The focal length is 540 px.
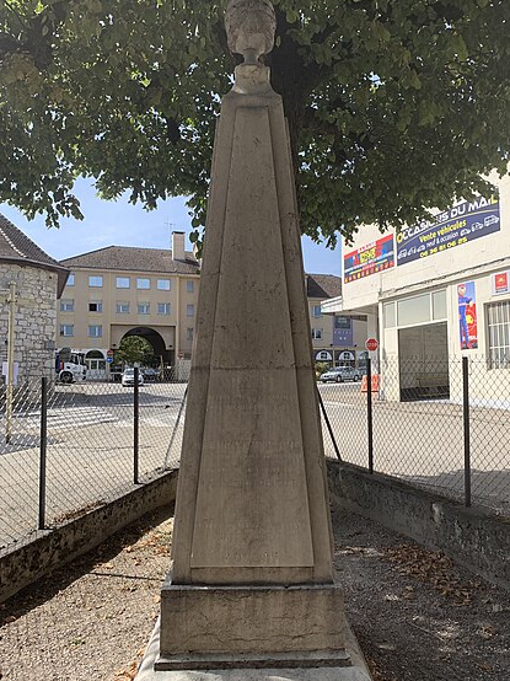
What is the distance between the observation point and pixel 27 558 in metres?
3.98

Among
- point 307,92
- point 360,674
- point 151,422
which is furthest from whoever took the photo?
point 151,422

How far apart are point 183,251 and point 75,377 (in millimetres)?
21103

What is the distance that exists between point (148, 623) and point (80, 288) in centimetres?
5216

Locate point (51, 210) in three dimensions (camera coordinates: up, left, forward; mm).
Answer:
(1661, 2612, 7012)

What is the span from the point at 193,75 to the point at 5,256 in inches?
854

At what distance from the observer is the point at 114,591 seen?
156 inches

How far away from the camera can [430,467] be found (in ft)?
27.6

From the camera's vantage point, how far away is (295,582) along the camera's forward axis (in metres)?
2.42

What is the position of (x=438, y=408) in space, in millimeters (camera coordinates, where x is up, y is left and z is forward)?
(-2273, -6106, 18001)

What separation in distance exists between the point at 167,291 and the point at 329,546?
52845mm

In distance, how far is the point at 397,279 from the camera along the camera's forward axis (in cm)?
2228

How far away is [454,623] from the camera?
339 centimetres

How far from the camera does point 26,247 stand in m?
26.7

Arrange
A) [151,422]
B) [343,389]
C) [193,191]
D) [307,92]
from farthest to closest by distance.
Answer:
[343,389], [151,422], [193,191], [307,92]

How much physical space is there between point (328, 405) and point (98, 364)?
40333 mm

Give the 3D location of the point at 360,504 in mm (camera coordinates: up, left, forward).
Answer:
(-1779, -1147, 5858)

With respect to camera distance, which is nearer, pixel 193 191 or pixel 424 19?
pixel 424 19

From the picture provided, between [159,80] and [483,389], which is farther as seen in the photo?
[483,389]

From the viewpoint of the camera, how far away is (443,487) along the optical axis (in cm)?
669

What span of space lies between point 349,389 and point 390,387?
4481 millimetres

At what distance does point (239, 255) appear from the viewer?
260 cm

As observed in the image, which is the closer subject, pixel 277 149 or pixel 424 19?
pixel 277 149
